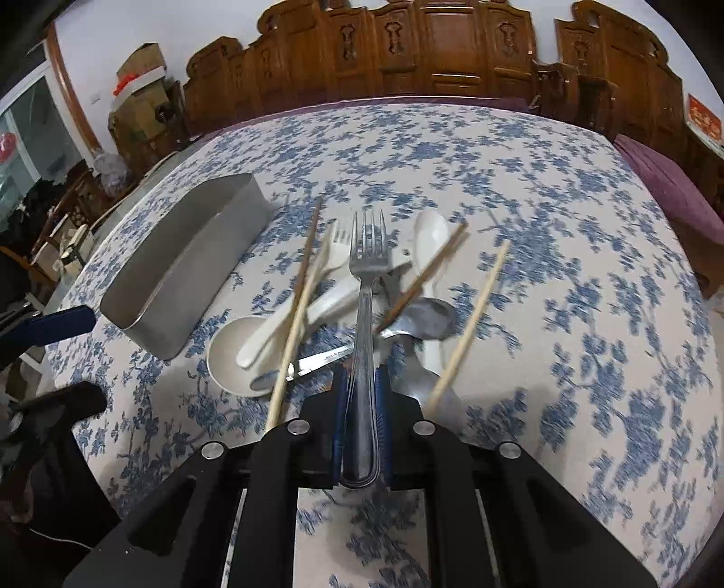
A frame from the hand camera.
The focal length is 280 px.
If I'm looking through this camera, how far away is the metal fork seen at [368, 272]?
18.7 cm.
Give me the direct distance from the metal fork seen at [368, 272] to the point at [291, 206].
16.8 cm.
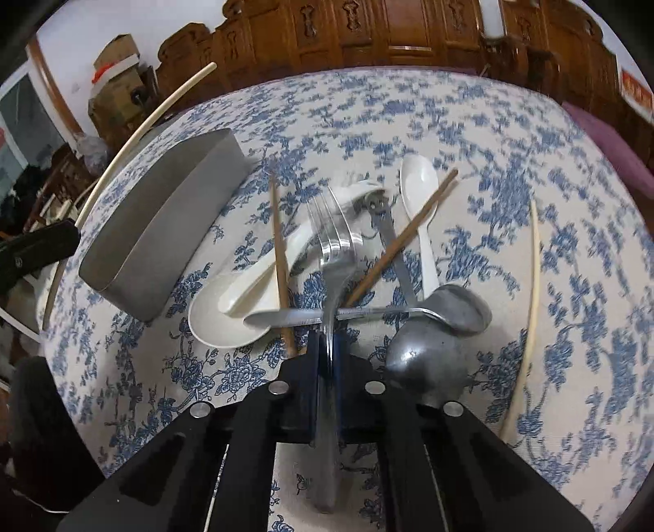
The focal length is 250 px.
If I'm looking through this camera, how far away is the metal spoon seen at [457, 307]?
11.7 cm.
Give me the direct distance from the metal spoon seen at [457, 307] to the blue flowered cloth seen at [510, 123].
31.4 cm.
